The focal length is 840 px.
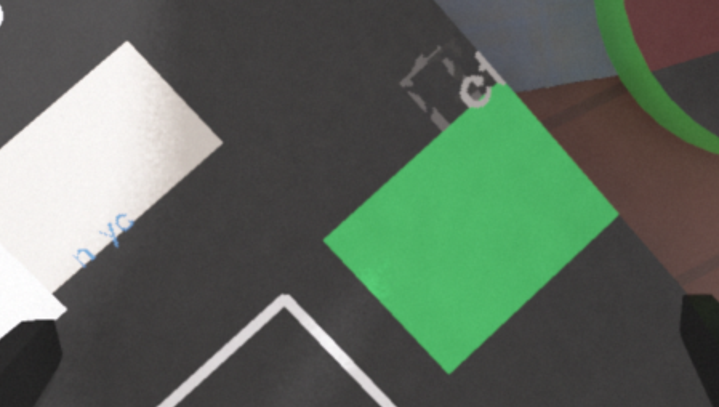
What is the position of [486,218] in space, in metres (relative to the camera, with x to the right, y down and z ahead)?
(0.021, 0.002, 0.135)

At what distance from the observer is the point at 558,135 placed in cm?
15.1

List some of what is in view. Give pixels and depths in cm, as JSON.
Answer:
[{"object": "book", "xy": [212, 231], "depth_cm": 13.5}]

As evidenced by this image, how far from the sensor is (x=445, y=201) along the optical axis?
0.14 meters

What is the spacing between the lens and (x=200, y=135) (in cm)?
13.4

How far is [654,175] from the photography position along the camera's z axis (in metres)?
0.15

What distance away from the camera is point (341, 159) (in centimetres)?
13.4

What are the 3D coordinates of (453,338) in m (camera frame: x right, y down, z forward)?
(0.015, 0.022, 0.136)

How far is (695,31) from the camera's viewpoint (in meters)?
0.11

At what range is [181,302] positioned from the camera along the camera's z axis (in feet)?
0.44

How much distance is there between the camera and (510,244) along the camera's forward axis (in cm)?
13.6
